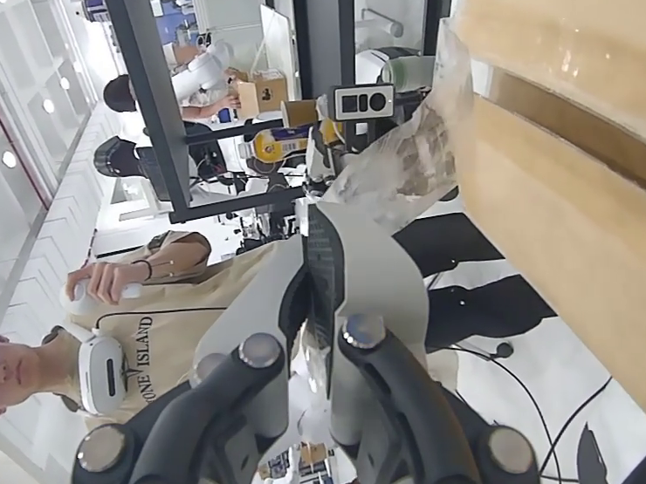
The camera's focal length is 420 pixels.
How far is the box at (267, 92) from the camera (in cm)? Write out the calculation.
Physical size ≈ 20.4 cm
Edge pixels: (239, 97), (286, 89)
Apparent size = √((286 - 239)² + (97 - 89)²) = 48 px
Depth = focal length · physical size / apparent size = 420 · 20.4 / 48 = 178.5 cm
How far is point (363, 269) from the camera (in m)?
0.102
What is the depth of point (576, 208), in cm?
19.3
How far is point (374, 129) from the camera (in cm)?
44.0
